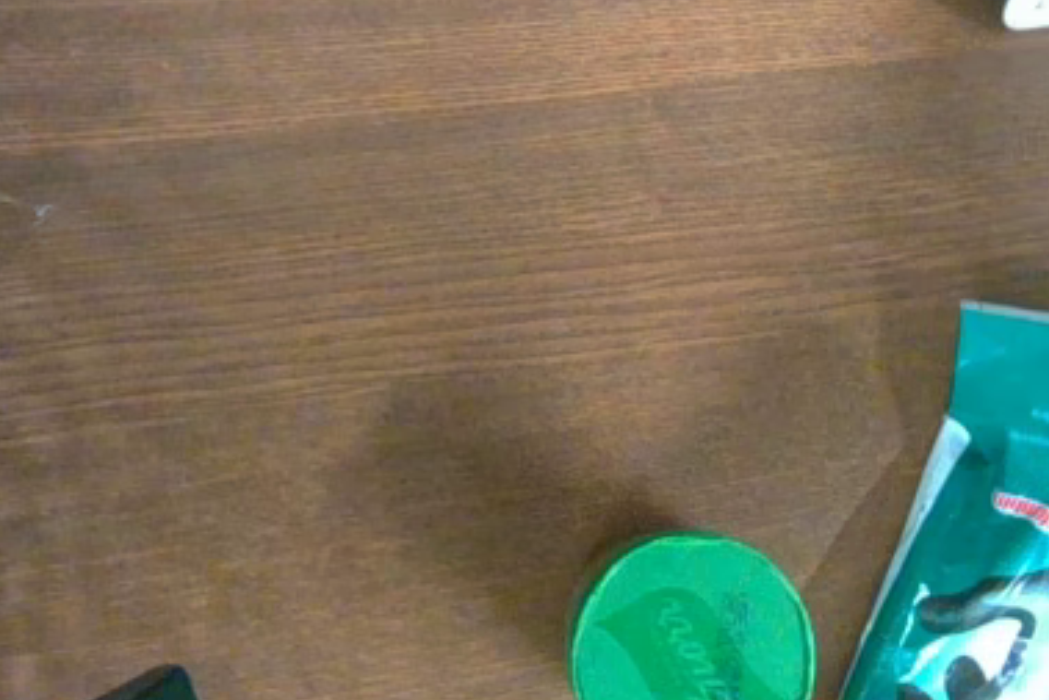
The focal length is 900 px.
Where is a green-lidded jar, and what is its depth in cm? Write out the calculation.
Location: (690, 623)
Edge pixels: (571, 661), (812, 661)
Apparent size = 812 − 571 = 241 px
Physical size ≈ 6.5 cm
Depth = focal length × physical size / apparent size = 900 × 6.5 / 241 = 24.3 cm
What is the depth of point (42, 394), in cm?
31.2
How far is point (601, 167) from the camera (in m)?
0.347
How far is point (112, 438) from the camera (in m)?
0.312
